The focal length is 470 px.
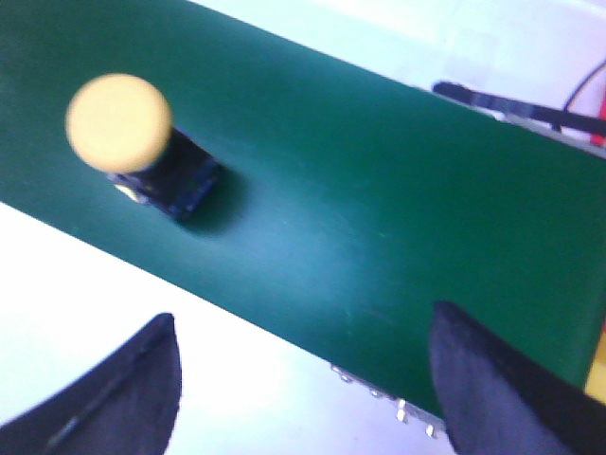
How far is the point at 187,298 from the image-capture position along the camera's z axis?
30.7 centimetres

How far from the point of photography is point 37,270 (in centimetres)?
31.5

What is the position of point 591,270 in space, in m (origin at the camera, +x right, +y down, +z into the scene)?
(0.142, 0.026, 0.230)

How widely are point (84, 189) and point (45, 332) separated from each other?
116 mm

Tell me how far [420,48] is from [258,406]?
0.883 ft

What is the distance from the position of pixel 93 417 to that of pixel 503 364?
69 mm

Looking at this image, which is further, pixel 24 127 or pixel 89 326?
pixel 89 326

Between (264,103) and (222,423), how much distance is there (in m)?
0.194

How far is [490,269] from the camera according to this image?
0.232 metres

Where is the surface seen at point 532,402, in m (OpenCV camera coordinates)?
(0.036, 0.029, 0.072)

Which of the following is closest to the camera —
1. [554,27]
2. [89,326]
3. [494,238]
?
[494,238]

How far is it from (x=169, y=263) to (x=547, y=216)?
0.193 meters

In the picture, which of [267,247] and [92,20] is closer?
[267,247]

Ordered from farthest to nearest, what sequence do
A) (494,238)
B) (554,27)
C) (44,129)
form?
1. (554,27)
2. (44,129)
3. (494,238)

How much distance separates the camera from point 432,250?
0.236 m

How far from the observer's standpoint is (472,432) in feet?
0.302

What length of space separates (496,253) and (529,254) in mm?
16

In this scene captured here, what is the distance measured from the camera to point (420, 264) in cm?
23.5

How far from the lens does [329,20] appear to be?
0.349 m

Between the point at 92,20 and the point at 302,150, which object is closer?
the point at 302,150

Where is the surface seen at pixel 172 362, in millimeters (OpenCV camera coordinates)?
(-29, 33, 107)

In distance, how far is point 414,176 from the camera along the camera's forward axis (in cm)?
24.5

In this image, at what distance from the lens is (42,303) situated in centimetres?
31.0
